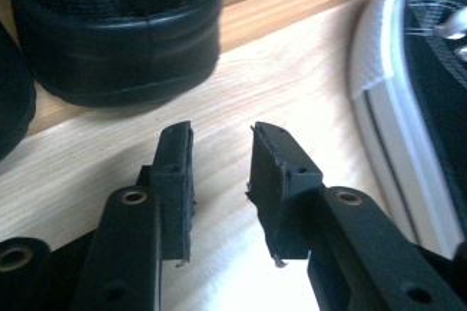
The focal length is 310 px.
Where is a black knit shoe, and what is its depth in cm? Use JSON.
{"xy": [118, 26], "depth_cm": 9.4}
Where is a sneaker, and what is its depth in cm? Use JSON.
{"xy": [424, 70], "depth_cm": 14.2}
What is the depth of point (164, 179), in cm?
7.5
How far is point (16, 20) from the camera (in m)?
0.113
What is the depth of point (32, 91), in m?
0.119
